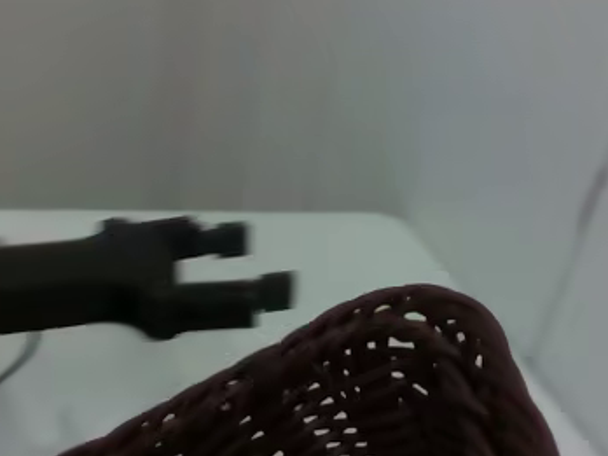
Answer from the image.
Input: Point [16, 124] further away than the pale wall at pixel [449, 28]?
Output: yes
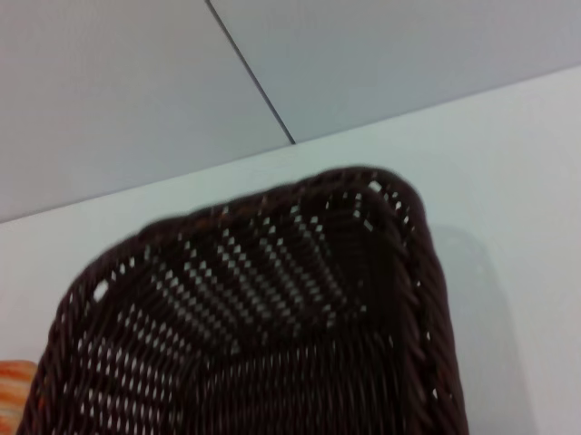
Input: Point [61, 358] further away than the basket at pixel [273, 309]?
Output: no
